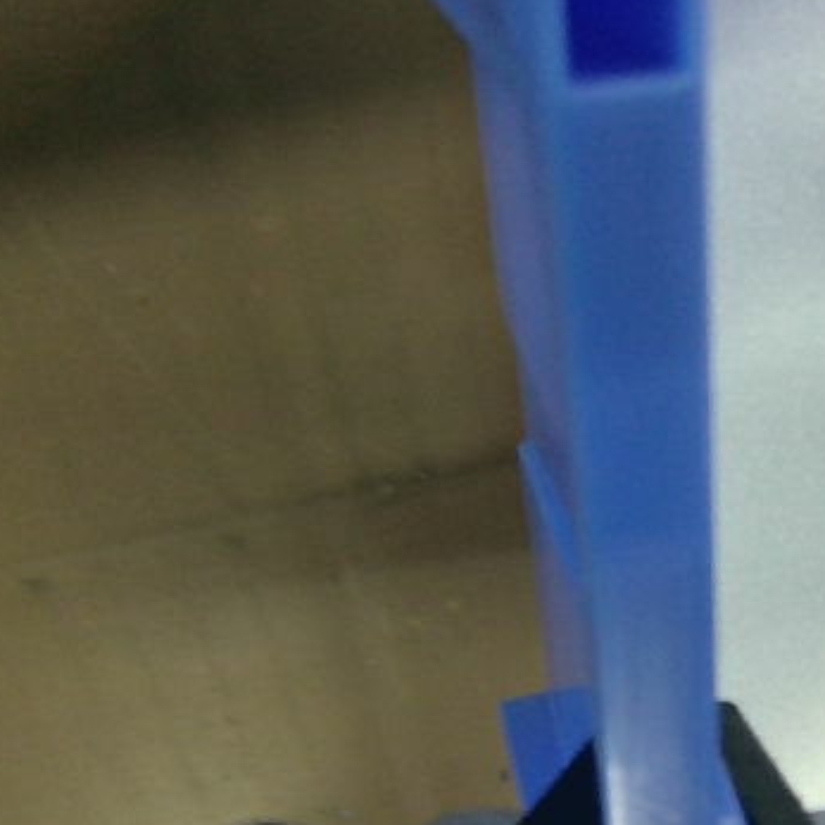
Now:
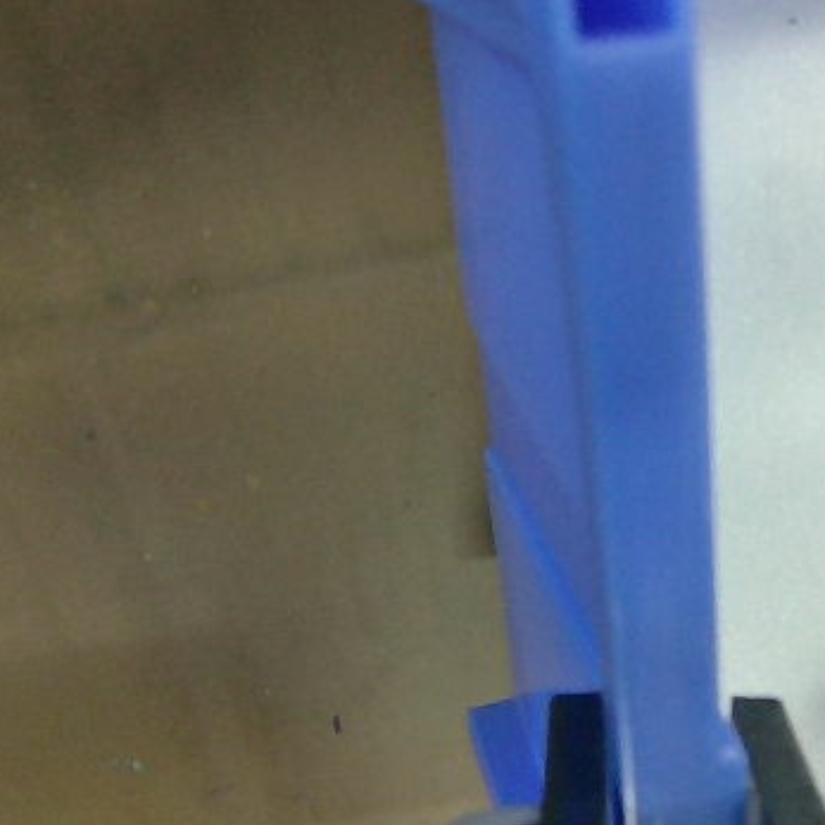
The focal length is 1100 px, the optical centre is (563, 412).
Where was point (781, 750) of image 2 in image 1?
on the gripper
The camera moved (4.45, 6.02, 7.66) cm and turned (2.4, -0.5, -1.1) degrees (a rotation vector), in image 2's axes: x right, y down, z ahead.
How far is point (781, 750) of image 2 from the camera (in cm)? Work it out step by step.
Match in image 1: it moves with the camera, so can't triangulate
Estimated depth ≈ 13.5 cm
